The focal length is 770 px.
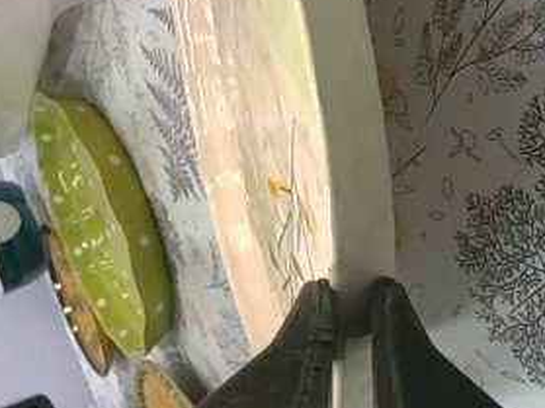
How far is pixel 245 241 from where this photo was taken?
12.46 inches

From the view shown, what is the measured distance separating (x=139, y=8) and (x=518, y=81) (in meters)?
0.25

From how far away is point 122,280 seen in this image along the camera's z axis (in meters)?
0.59

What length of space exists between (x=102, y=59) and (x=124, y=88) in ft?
0.10

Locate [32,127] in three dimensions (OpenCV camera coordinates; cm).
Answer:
(-17.8, -5.7, 59.8)

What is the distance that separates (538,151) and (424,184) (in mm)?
50

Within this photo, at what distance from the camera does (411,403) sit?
0.279 feet

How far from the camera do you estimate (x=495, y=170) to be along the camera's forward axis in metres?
0.20

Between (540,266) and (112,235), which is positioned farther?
(112,235)

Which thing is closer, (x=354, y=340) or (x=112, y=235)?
(x=354, y=340)

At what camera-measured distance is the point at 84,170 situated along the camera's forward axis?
55.5 cm

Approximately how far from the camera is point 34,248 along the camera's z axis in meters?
0.78

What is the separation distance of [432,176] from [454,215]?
0.01m

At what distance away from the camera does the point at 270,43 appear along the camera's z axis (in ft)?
0.78

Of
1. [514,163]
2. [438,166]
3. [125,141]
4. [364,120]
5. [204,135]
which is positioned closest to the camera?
[364,120]

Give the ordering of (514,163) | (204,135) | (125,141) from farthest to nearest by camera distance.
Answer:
(125,141) > (204,135) > (514,163)

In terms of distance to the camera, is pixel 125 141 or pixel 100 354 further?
pixel 100 354

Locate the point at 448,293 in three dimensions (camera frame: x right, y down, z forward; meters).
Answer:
(0.055, 0.028, 0.237)

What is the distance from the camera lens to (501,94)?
18.8 cm

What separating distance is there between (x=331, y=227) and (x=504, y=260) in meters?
0.09

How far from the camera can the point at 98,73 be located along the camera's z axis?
483 mm

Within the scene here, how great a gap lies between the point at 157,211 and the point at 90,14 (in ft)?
0.40

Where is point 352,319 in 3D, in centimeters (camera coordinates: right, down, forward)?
(1.5, 2.1, 13.9)
